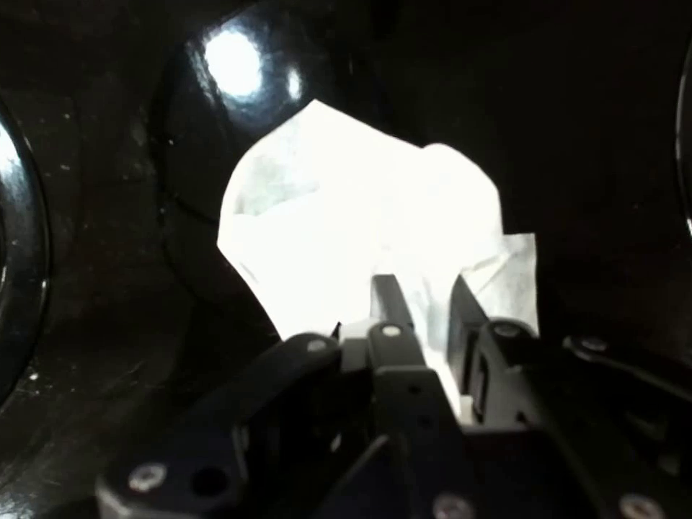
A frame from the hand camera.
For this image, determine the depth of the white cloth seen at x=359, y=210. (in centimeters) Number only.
17.6

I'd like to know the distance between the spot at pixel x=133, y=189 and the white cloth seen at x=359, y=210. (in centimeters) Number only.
8.6

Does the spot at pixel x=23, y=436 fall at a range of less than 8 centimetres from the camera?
No.

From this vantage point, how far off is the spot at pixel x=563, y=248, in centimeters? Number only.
20.0

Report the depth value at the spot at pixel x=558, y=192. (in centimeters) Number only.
19.8

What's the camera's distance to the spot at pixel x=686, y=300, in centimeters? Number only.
20.2

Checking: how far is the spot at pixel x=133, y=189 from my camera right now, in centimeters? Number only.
19.4

